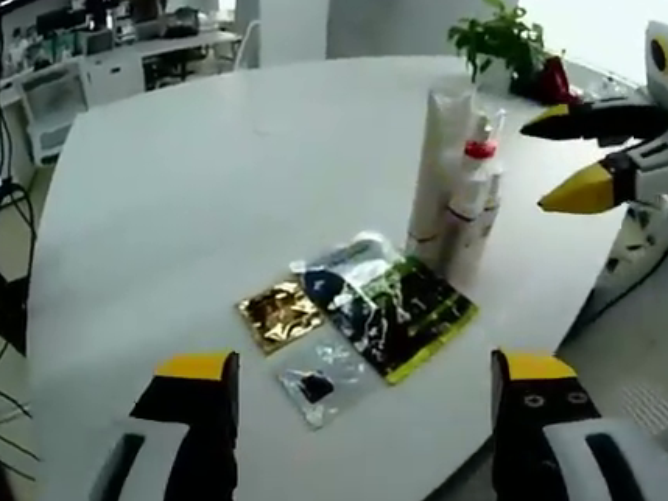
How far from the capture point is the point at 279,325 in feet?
0.95

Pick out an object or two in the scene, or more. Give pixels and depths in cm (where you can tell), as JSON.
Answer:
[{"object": "gold packet", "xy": [279, 313], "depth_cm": 30.0}, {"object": "red-capped spray bottle", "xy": [480, 181], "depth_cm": 25.7}, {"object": "small clear packet", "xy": [318, 383]}, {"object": "dark green packet", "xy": [391, 305], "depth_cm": 30.4}, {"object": "tall white tube", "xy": [439, 165], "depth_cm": 27.0}, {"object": "white table", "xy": [220, 189], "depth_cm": 45.2}]

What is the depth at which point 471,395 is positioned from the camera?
0.773 ft

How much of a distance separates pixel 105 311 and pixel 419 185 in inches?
13.63

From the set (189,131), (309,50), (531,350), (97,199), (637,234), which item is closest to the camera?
(531,350)

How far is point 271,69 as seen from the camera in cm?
103.3

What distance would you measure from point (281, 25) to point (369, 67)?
6.341 ft

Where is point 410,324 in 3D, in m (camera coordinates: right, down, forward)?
(0.068, 0.068, 0.289)

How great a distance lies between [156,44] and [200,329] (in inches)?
113.84

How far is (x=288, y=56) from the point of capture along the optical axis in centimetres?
265.0

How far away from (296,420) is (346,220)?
25.0 centimetres

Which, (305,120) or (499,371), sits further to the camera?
(305,120)

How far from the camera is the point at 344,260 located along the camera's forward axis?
0.34m

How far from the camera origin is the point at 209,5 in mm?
4693

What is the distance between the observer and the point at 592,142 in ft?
2.25

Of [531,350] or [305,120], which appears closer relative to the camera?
[531,350]

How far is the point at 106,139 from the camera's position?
0.59 metres

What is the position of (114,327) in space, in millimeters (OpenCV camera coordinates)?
(-219, 84, 270)
